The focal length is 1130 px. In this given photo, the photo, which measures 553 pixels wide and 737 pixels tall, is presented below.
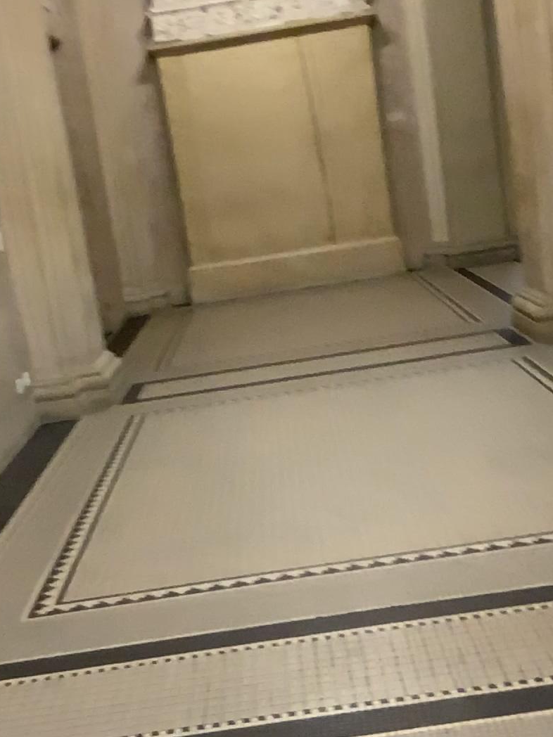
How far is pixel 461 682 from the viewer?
3005 millimetres

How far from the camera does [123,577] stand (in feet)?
13.3

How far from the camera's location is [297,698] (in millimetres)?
3002

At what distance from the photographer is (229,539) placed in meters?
4.30

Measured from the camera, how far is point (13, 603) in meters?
3.97

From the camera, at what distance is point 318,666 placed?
3.19 m
